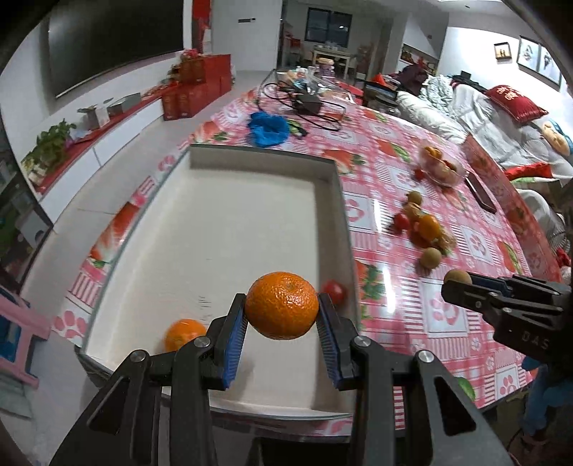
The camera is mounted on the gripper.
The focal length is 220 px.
How far does the mandarin orange seen at (282, 305) lie from the point of view of this shot?
Approximately 9.7cm
Say how far the spot at (118, 233) is from the white tray seen at (323, 201).
Approximately 24.9cm
Would the spot at (182, 302) be more than 8cm from the camera in this shot? Yes or no?
Yes
